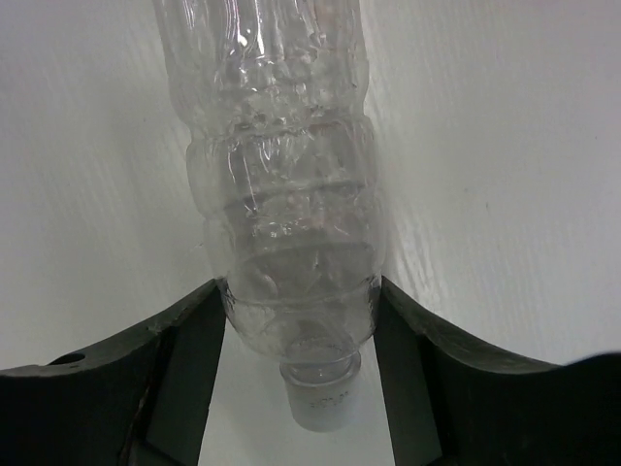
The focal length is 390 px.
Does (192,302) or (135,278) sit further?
(135,278)

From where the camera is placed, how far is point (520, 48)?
141 mm

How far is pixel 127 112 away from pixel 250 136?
0.060 m

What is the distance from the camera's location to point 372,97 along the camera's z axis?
14.7 cm

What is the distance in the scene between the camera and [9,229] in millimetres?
168

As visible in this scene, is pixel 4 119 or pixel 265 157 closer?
pixel 265 157

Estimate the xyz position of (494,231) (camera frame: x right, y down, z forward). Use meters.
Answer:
(0.074, -0.002, 0.156)

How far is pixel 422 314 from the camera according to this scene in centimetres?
10.2

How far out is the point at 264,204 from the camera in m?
0.131

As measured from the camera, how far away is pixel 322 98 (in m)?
0.134

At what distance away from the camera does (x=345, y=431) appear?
17.8cm

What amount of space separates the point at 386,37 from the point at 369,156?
4.5 centimetres

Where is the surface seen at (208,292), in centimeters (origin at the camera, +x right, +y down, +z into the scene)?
(-3.4, 1.8, 12.4)

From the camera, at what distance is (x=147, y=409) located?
0.251 ft

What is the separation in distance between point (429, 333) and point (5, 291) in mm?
189

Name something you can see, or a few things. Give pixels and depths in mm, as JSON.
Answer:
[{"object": "bottle", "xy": [281, 194], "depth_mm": 130}]

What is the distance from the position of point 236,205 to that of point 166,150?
0.047 metres

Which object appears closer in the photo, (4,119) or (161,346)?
(161,346)
